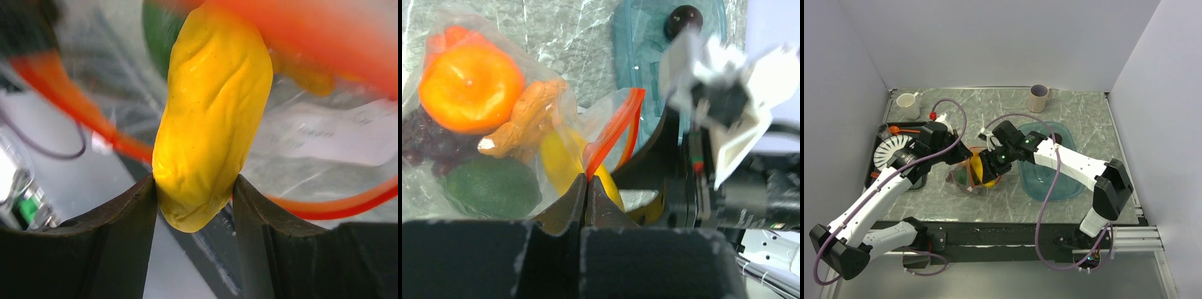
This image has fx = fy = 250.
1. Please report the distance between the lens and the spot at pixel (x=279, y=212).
8.7 cm
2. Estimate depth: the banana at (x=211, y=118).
9.5 cm
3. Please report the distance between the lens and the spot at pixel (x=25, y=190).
73.5 cm
